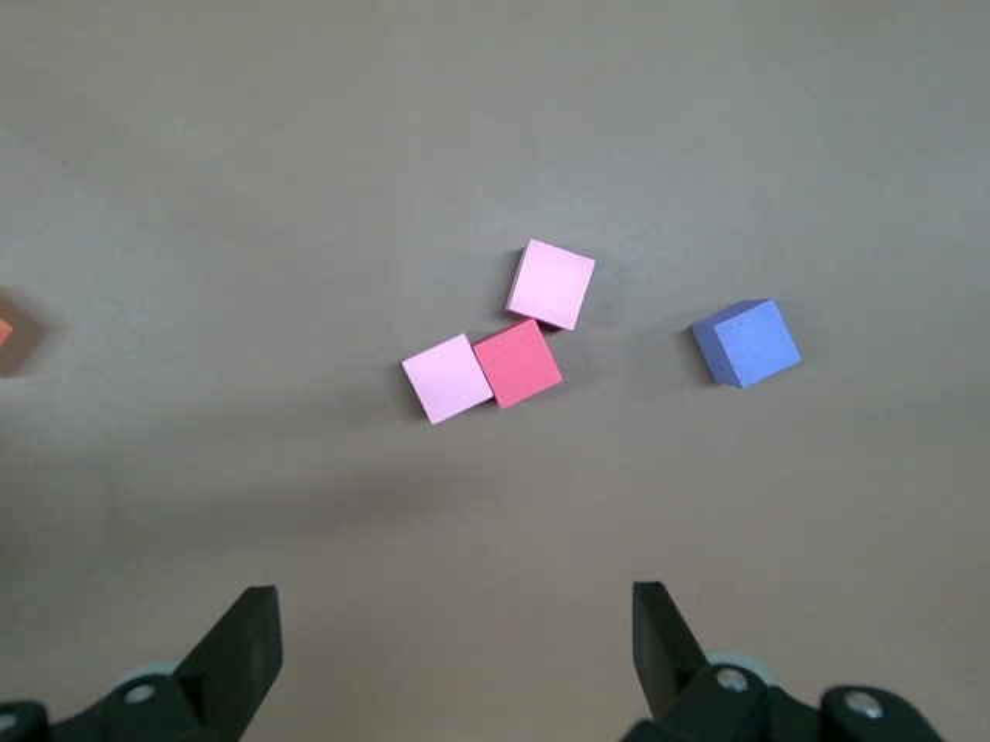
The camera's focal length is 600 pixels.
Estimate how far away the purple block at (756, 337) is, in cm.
53.3
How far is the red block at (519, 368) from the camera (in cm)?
51.4
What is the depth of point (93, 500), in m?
0.572
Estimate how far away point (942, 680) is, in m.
0.624
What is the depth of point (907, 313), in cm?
58.4
